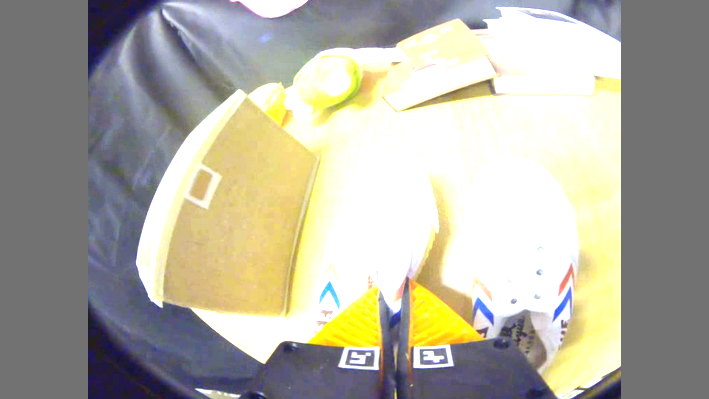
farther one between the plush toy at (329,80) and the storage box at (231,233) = plush toy
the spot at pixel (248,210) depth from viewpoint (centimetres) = 23.3
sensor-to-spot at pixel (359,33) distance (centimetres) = 55.0
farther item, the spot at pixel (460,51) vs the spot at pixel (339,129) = spot at pixel (339,129)
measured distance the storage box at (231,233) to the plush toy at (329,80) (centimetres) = 28.7
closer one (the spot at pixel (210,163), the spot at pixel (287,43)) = spot at pixel (210,163)
